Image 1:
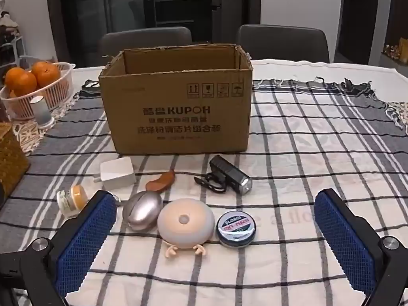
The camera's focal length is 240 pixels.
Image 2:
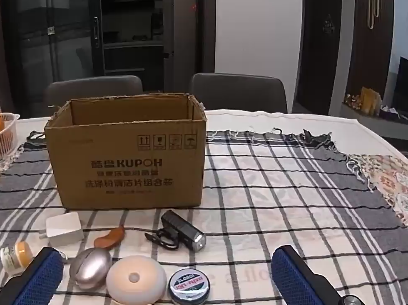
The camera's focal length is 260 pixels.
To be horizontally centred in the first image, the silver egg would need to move right.
